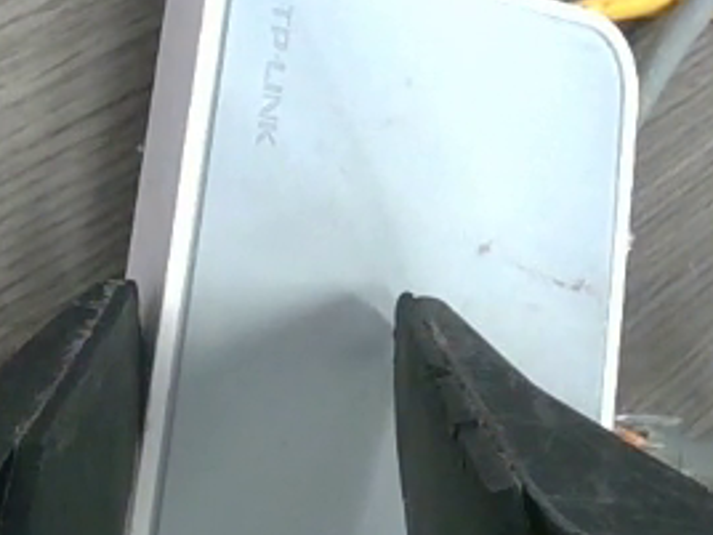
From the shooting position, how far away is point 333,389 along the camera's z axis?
0.498 ft

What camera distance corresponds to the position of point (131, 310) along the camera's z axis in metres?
0.134

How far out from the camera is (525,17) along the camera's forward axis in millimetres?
163

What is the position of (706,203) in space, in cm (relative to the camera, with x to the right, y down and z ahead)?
(7.0, -1.3, 23.5)

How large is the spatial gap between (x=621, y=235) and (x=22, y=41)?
9.1 cm

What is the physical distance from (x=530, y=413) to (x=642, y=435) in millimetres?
132

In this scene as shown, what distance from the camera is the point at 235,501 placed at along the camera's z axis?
14.6 centimetres

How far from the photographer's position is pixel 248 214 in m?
0.147

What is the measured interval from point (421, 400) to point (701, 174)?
0.135 meters

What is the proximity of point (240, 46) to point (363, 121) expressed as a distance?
0.76 inches

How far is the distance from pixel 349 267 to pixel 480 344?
35mm

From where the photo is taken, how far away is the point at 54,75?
0.165m

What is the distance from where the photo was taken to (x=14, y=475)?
0.085 metres

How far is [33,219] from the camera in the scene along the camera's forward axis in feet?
0.541

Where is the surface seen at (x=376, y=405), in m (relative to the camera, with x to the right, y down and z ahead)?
(0.002, 0.018, 0.154)

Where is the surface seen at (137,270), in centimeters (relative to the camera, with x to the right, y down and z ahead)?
(-3.0, 0.0, 15.6)

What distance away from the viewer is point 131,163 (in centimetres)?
17.2
